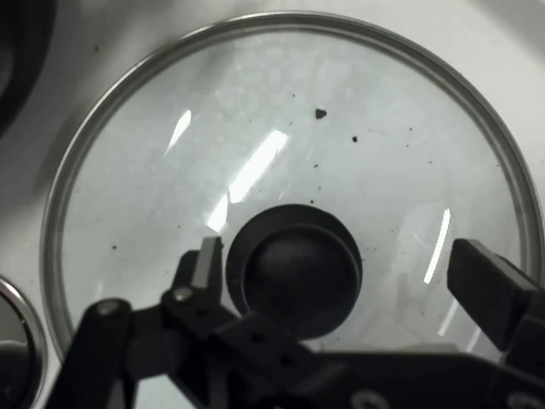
depth to the point at (x=52, y=225) = 21.4 cm
the point at (x=364, y=338) distance from lens = 21.5 cm
camera distance the point at (x=204, y=167) minus the point at (x=268, y=264) = 5.3 cm
more distant of the point at (x=108, y=260) / the point at (x=88, y=355) = the point at (x=108, y=260)
camera-to-point at (x=133, y=157) distance = 21.6 cm
